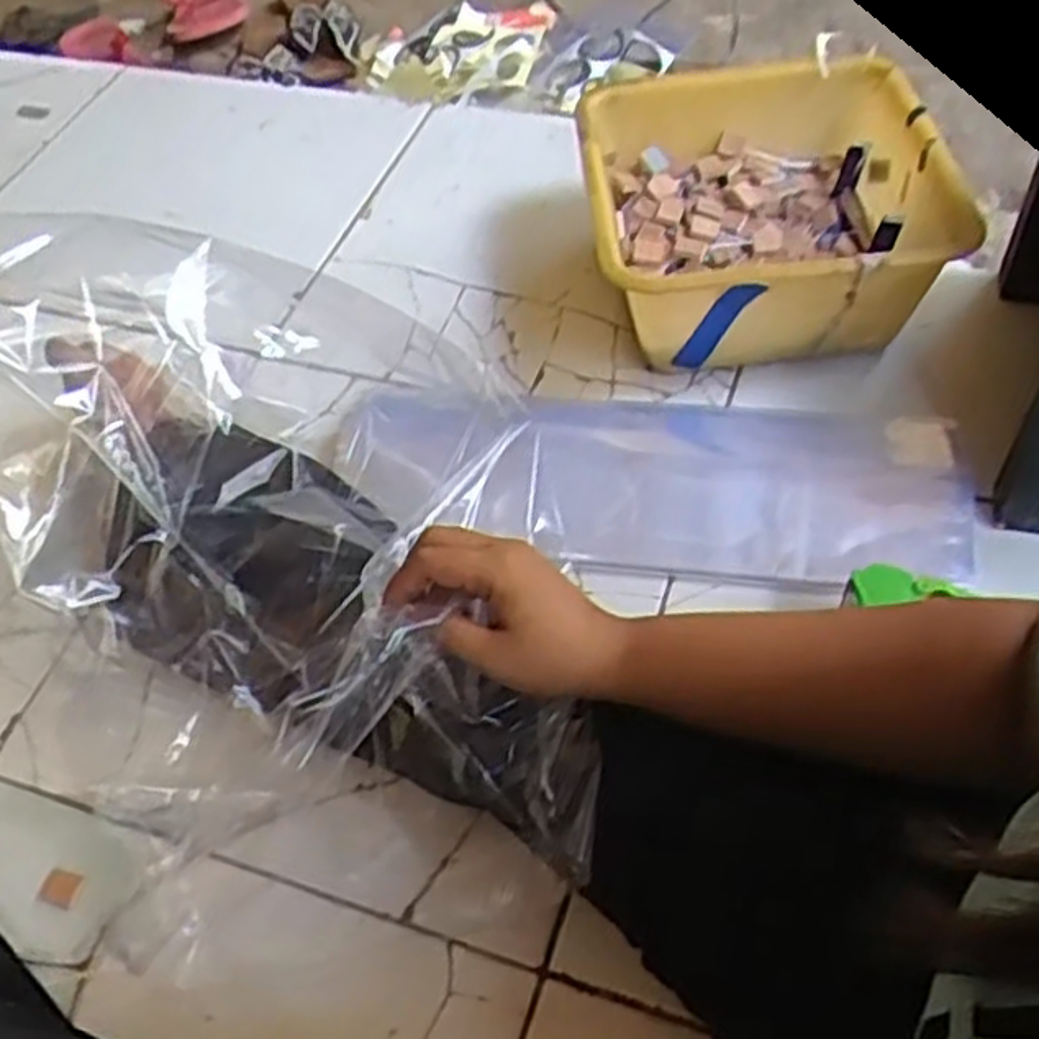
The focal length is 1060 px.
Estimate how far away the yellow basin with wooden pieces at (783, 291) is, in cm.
90.1
